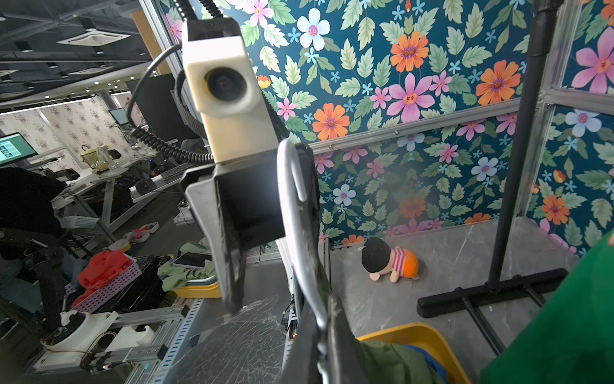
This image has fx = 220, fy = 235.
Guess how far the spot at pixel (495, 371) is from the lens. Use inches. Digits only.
15.0
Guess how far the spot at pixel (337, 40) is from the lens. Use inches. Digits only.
23.4
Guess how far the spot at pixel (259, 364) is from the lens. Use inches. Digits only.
22.6
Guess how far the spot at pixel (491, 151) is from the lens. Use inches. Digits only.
28.7
